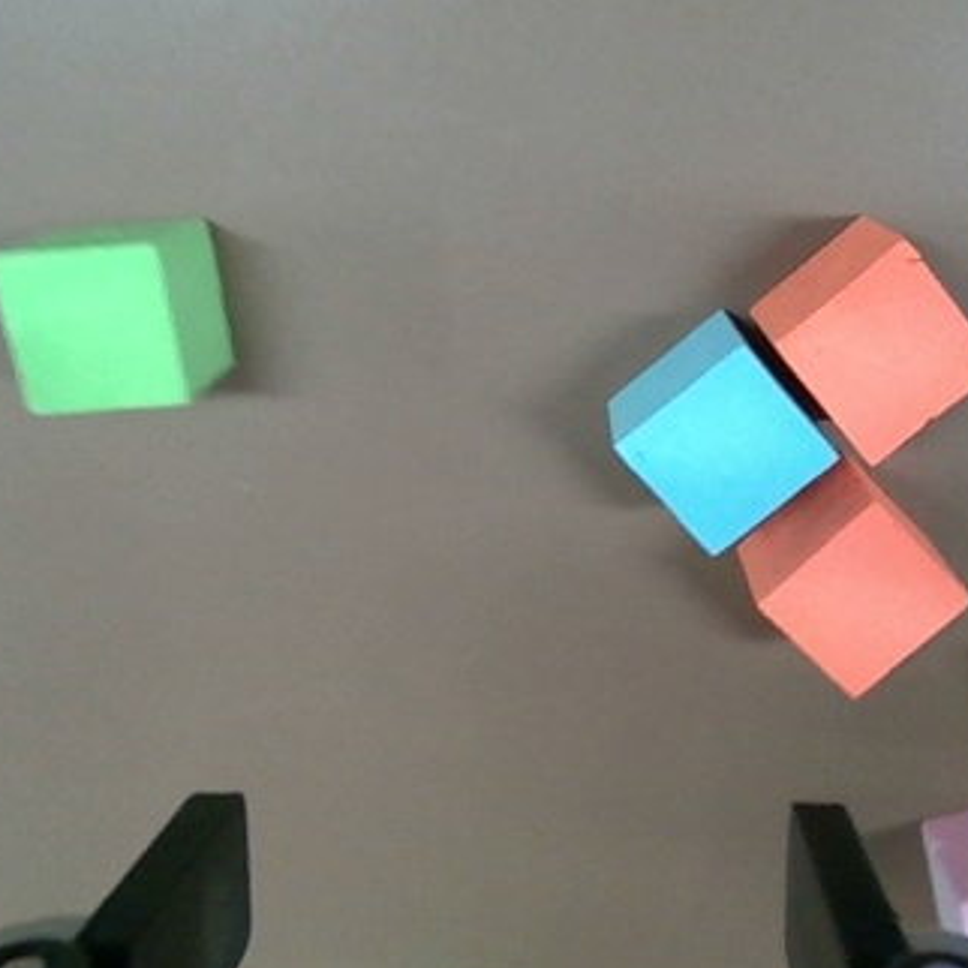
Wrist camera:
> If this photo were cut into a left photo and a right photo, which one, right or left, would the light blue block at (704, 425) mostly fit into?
right
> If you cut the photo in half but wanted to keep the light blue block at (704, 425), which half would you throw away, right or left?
left
